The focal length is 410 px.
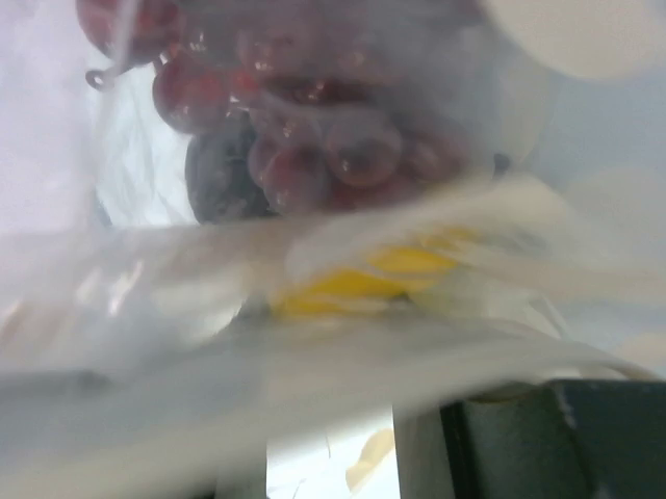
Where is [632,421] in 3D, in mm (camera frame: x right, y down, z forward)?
(23, 13, 31)

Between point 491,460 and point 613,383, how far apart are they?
0.094ft

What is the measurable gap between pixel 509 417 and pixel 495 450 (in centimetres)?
1.1

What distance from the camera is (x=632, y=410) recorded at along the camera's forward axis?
3.1 centimetres

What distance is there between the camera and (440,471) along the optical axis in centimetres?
7.5

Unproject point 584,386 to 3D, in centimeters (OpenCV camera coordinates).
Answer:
(2.3, 1.2, 3.7)

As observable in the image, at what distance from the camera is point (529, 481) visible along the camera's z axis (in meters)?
0.05

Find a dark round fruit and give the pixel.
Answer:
(221, 182)

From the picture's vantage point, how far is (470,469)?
0.06 meters

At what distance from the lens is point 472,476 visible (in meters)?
0.06

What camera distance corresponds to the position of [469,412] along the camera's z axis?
0.06 metres

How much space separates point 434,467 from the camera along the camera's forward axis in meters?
0.08

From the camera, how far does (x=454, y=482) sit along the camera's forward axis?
7.4cm
